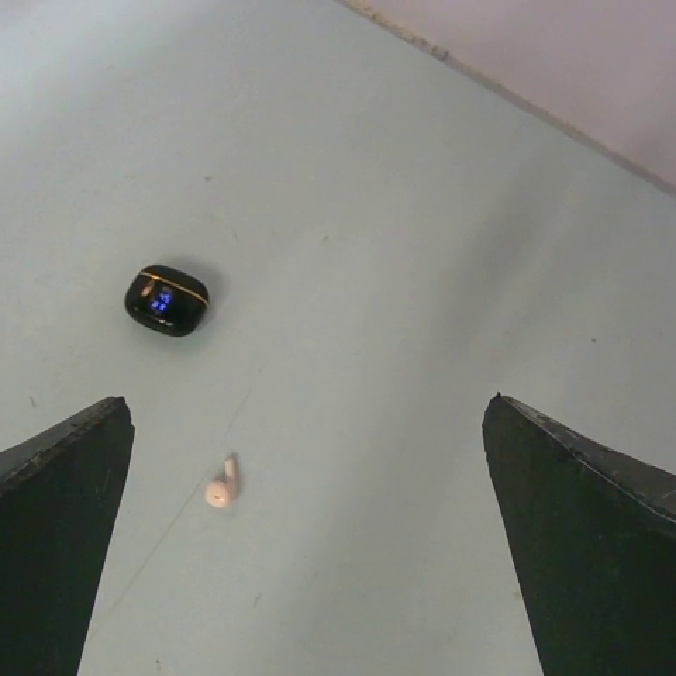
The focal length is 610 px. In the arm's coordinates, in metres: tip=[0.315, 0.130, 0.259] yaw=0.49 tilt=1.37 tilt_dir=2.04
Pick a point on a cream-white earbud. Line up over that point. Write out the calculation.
Cream-white earbud: pixel (223, 489)
Where the gripper would land: (259, 556)
Gap right in the image ≈ -0.025 m
Gap up in the image ≈ 0.037 m
Image right, in the arm's axes = (cos(yaw), sin(yaw)) = (cos(0.49), sin(0.49)) = (0.882, 0.471)
Image up, in the arm's axes = (-sin(yaw), cos(yaw)) = (-0.471, 0.882)
Move = gap right * image right + gap up * image up = -0.025 * (0.882, 0.471) + 0.037 * (-0.471, 0.882) = (-0.039, 0.021) m
Goal = tip + move = (0.315, 0.130) + (-0.039, 0.021) = (0.276, 0.151) m
Length of the move = sqrt((-0.039)^2 + 0.021^2) = 0.044 m
Lined up already (within 0.02 m)? 0.044 >= 0.02, so no
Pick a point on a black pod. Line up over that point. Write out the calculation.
Black pod: pixel (169, 295)
Where the gripper would land: (259, 556)
Gap right in the image ≈ -0.069 m
Gap up in the image ≈ 0.160 m
Image right, in the arm's axes = (cos(yaw), sin(yaw)) = (cos(0.49), sin(0.49)) = (0.882, 0.471)
Image up, in the arm's axes = (-sin(yaw), cos(yaw)) = (-0.471, 0.882)
Move = gap right * image right + gap up * image up = -0.069 * (0.882, 0.471) + 0.160 * (-0.471, 0.882) = (-0.136, 0.109) m
Goal = tip + move = (0.315, 0.130) + (-0.136, 0.109) = (0.179, 0.239) m
Length of the move = sqrt((-0.136)^2 + 0.109^2) = 0.174 m
Lined up already (within 0.02 m)? 0.174 >= 0.02, so no
